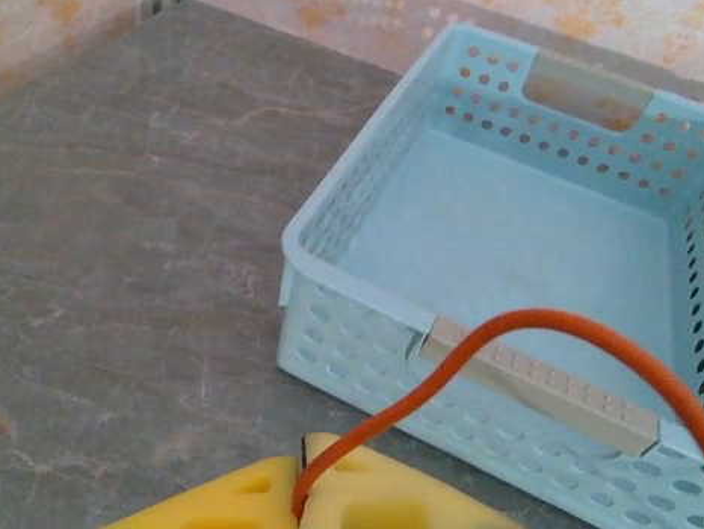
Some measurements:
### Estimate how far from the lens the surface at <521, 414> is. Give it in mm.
229

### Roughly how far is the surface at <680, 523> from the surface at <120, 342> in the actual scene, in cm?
24.4

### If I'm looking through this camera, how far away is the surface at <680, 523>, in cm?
23.9

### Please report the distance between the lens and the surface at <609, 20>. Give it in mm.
463

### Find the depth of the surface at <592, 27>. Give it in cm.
47.0

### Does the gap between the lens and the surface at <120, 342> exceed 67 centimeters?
Nope

